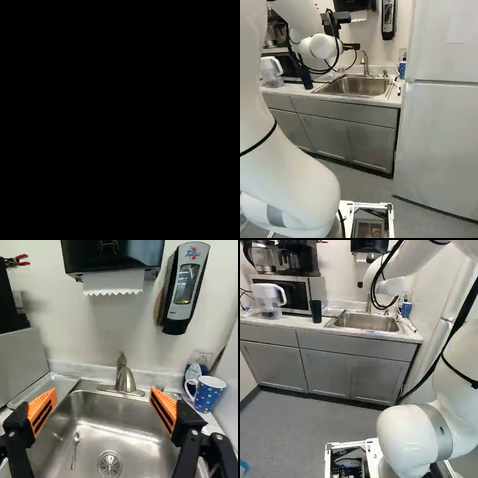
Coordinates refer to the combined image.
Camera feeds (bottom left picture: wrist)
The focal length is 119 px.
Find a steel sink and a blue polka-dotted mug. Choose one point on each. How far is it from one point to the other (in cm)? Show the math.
Steel sink: pixel (93, 411), depth ≈ 67.7 cm
Blue polka-dotted mug: pixel (211, 394), depth ≈ 45.3 cm
Offset across the image ≈ 49.9 cm
Depth offset = 67.7 - 45.3 = 22.4 cm
Straight-line distance = √(offset across the image² + depth offset²) = √(49.9² + 22.4²) = 54.7 cm
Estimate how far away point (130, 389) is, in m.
0.647
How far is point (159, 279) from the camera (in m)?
0.490
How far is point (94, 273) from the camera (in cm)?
37.3
